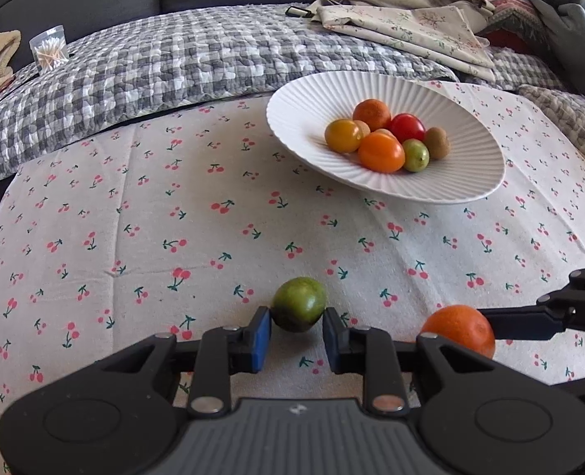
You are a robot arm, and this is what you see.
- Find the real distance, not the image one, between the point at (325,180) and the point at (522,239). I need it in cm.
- Around 18.0 centimetres
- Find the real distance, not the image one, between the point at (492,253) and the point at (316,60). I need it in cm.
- Around 30.5 centimetres
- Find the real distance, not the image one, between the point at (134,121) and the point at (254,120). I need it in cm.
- Around 15.7 centimetres
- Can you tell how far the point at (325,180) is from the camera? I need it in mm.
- Around 248 millimetres
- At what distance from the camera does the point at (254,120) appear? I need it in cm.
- Around 30.5 centimetres
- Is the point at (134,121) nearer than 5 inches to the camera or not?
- No
